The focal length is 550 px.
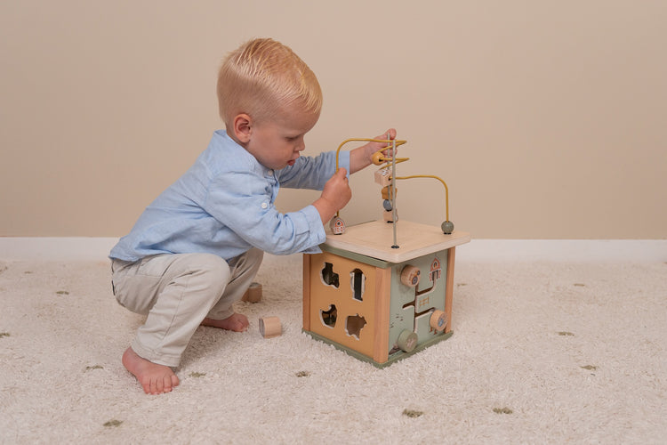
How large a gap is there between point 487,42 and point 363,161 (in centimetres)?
58

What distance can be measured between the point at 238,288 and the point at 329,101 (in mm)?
621

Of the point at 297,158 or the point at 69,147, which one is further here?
the point at 69,147

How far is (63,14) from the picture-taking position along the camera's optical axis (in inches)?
55.7

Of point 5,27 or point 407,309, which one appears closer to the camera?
point 407,309

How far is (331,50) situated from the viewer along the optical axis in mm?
1423

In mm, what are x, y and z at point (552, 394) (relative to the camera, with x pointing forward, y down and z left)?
(838, 264, -336)

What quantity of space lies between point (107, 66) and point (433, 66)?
2.83ft

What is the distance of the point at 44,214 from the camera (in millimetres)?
1527

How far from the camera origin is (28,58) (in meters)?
1.44

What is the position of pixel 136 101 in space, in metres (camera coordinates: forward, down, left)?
(1.46, -0.32, 0.53)

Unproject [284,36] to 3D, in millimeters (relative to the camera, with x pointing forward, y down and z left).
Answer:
(1415, -479, 128)

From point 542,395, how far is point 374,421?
0.27 meters

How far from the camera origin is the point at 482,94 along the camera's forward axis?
1465mm

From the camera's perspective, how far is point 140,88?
57.2 inches

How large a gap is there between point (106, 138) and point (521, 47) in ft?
3.73

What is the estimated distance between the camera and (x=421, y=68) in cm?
144

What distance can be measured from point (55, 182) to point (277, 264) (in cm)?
65

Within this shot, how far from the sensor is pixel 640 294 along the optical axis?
129 cm

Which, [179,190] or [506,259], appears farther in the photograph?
[506,259]

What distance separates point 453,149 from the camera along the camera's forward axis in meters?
1.50
